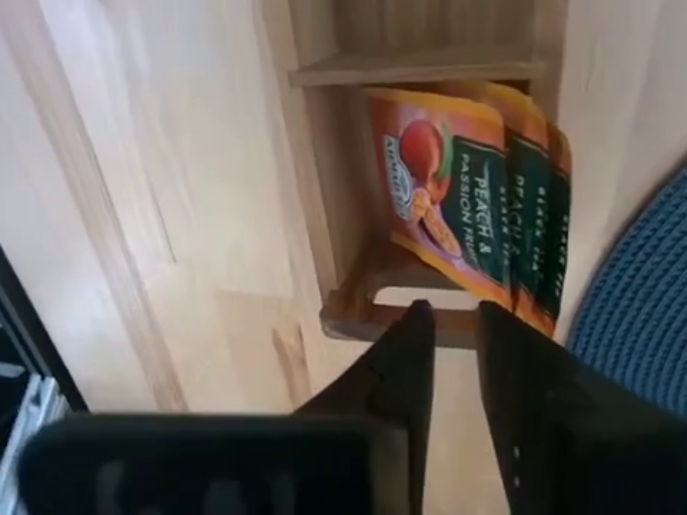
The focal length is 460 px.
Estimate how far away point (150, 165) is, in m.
0.215
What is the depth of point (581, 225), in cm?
18.6
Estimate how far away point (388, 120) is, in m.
0.146
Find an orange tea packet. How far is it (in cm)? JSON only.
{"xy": [438, 133], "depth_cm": 13.5}
